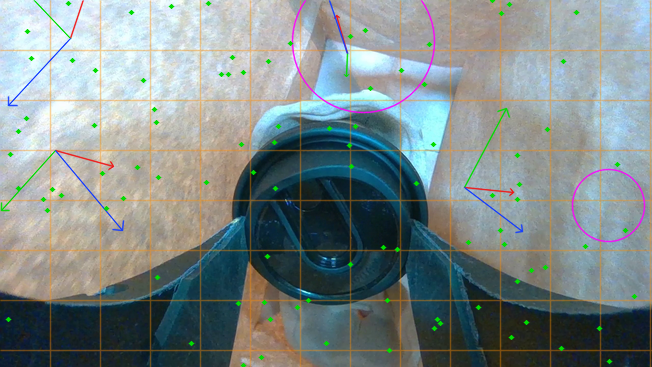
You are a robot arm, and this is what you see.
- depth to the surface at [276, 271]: 14.6 cm.
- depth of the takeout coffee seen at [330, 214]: 14.1 cm.
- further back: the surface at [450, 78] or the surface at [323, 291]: The surface at [450, 78].
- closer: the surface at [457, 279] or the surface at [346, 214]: The surface at [457, 279].
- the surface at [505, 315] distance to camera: 6.4 cm.
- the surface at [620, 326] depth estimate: 4.3 cm.
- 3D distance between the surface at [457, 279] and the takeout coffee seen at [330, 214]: 6.5 cm.
